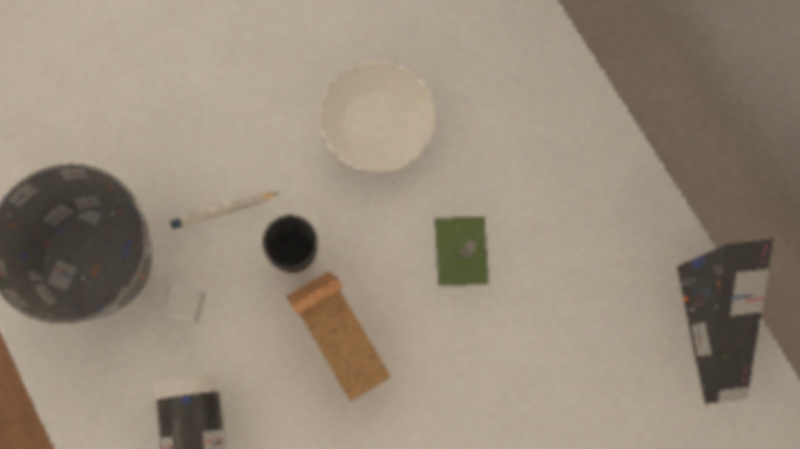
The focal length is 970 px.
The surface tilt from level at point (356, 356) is 0 deg.
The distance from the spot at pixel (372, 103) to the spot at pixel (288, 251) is 17.8 centimetres.
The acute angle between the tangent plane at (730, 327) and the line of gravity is 46 deg.
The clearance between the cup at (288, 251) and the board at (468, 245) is 12.2 centimetres.
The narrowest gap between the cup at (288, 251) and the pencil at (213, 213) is 4.2 centimetres.
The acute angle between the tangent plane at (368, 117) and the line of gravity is 90 deg.
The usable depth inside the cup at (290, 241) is 7.4 centimetres.
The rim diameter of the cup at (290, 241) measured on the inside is 4.6 centimetres.
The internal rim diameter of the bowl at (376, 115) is 11.4 centimetres.
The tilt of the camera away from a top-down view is 11 deg.
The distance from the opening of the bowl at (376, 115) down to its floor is 2.4 centimetres.
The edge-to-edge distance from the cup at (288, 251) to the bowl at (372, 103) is 7.8 centimetres.
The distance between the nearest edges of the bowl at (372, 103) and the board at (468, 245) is 6.2 centimetres.
